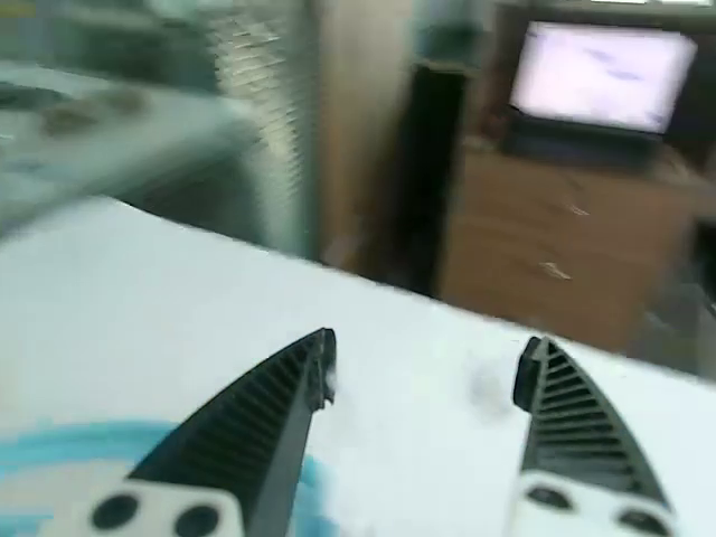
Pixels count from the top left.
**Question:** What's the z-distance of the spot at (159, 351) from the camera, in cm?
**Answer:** 56.7 cm.

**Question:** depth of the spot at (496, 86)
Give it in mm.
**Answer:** The camera is 1438 mm from the spot at (496, 86).

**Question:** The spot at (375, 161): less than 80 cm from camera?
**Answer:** No

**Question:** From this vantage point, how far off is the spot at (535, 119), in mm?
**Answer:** Roughly 1511 mm.

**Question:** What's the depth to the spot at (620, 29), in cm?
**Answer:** 131.4 cm from the camera.

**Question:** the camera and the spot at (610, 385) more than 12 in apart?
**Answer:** Yes

